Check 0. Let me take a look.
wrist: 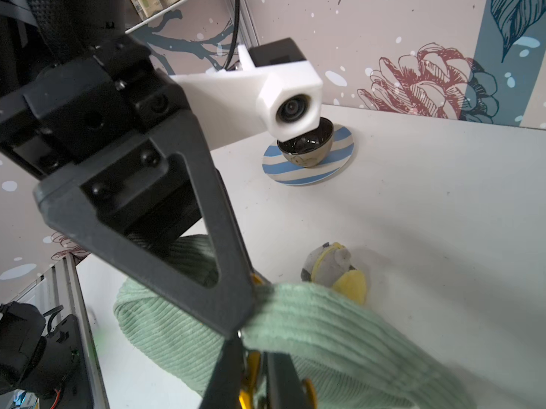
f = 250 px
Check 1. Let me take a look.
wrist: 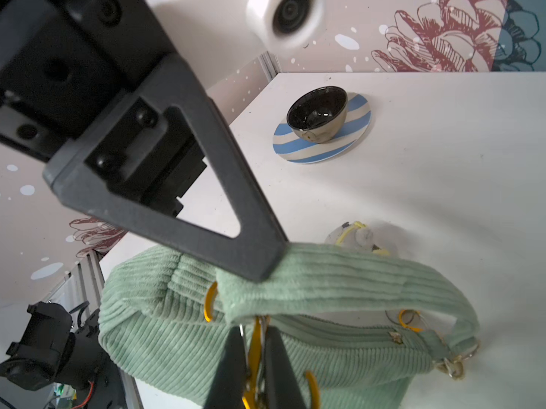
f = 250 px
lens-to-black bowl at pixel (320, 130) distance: 439mm.
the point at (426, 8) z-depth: 462mm.
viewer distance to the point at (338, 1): 541mm.
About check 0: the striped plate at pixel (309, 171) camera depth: 514mm.
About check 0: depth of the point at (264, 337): 77mm.
